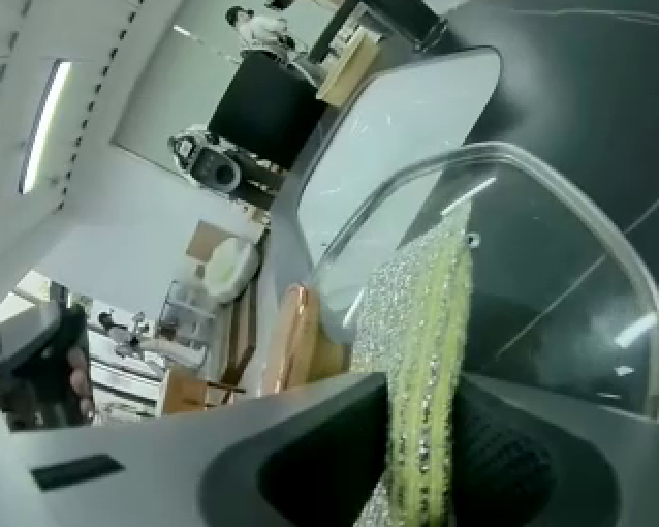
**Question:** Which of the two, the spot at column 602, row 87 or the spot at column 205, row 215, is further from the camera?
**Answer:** The spot at column 205, row 215.

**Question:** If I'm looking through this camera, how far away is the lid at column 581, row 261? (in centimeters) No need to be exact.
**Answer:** 10 centimetres.

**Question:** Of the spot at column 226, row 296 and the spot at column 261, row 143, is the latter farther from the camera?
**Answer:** No.

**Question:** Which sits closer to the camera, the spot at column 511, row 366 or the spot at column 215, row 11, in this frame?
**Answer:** The spot at column 511, row 366.

